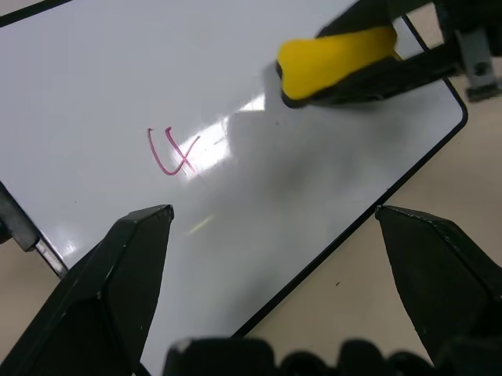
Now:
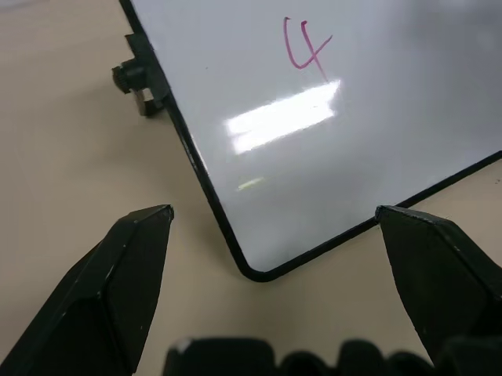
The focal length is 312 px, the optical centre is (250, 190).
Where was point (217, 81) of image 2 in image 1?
[88, 210]
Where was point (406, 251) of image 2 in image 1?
on the gripper
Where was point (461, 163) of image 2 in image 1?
[348, 220]
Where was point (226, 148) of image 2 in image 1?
hidden
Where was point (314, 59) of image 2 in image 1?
[185, 162]
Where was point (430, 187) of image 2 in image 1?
[323, 252]
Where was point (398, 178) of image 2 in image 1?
[290, 254]
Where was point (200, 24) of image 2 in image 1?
[59, 158]
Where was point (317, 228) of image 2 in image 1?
[219, 325]
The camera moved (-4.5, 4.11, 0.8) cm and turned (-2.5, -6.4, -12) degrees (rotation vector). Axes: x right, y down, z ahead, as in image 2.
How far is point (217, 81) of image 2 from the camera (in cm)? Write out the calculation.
Same point in image 1: (88, 210)
Lens distortion: small
Corrected for the turn = (88, 210) rotated by (2.5, 6.4, 12) degrees = (131, 167)
Shift in x = 131 - 217 = -86 px
Pixels from centre = 131 - 250 = -119 px
Depth = (focal length · move right - pixels from centre · move ahead) / shift = (312 · (-4.5) - (-119) · 0.8) / (-86) = (-1404 - (-95.2)) / (-86) = -1308.8 / (-86) = 15.2 cm
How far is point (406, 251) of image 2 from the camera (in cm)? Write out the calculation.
Same point in image 1: it moves with the camera, so can't triangulate
Depth by eye ≈ 8.6 cm
